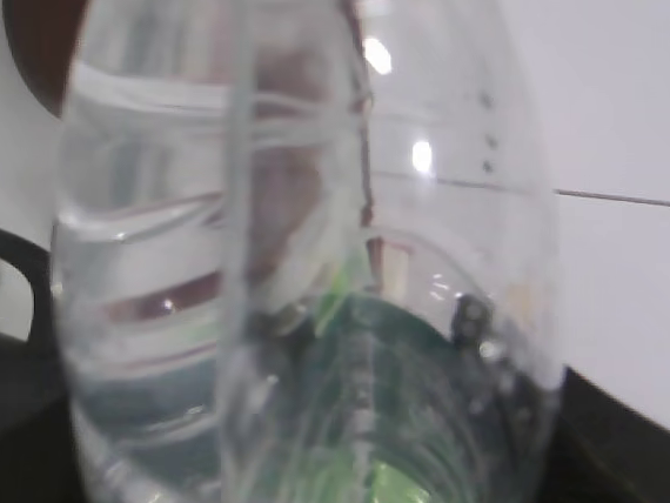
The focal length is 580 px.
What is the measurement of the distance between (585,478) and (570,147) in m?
0.411

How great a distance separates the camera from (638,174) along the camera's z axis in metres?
0.439

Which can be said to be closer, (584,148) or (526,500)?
(526,500)

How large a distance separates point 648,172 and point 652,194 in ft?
0.059

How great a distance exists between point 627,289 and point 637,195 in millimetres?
73

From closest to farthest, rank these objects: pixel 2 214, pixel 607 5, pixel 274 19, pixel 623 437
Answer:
pixel 623 437, pixel 2 214, pixel 274 19, pixel 607 5

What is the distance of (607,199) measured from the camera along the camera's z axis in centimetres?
44.3

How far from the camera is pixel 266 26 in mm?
318

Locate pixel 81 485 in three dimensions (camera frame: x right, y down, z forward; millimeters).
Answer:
(-30, 28, 70)

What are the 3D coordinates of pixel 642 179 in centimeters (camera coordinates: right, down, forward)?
(23.4, -5.5, 43.9)

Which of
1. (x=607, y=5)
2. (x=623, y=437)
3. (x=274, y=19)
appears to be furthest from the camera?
(x=607, y=5)

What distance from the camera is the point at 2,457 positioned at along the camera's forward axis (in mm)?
70

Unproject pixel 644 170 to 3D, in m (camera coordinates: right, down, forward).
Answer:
(0.235, -0.061, 0.438)

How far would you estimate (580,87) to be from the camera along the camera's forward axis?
0.423 m

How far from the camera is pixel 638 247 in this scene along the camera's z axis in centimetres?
44.8

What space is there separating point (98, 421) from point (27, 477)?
0.014 m

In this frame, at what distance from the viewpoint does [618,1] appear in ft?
1.341

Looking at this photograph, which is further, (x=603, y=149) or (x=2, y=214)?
(x=603, y=149)

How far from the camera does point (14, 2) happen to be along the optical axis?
8.42 inches

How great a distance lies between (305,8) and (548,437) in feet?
0.958

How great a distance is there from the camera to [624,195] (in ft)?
1.451

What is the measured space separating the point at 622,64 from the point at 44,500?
18.19 inches

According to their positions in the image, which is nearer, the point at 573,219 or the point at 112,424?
the point at 112,424
